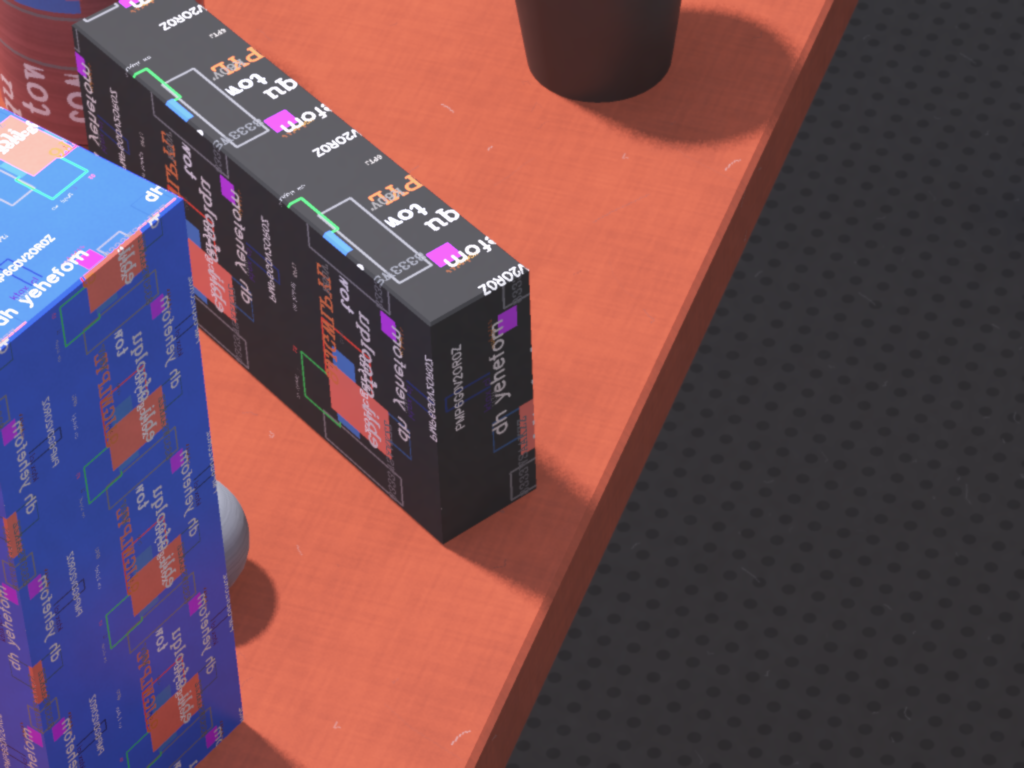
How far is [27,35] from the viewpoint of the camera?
4.048 ft

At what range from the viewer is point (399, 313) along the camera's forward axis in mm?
1082

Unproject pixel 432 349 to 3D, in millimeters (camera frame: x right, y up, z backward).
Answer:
(-22, 10, -1077)

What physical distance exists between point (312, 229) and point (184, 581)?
5.01 inches

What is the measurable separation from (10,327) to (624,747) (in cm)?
120.4

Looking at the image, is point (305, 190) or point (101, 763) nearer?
point (101, 763)

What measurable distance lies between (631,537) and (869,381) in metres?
0.19

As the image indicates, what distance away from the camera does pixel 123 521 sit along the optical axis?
988 mm

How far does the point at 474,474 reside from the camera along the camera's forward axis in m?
1.12

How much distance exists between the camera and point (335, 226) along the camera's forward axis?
3.611 ft

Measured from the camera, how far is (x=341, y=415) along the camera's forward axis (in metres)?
1.15

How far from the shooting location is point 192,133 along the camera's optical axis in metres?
1.14

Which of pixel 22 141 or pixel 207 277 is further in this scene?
pixel 207 277

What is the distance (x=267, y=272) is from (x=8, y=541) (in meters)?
0.21

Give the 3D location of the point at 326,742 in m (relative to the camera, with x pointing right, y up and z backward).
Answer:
(-0.052, -0.101, -1.079)

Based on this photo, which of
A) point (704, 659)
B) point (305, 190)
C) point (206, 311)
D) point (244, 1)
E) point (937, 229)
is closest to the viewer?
point (305, 190)

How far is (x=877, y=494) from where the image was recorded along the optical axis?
7.280ft

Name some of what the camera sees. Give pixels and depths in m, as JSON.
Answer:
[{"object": "box", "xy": [324, 262], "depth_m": 1.106}]
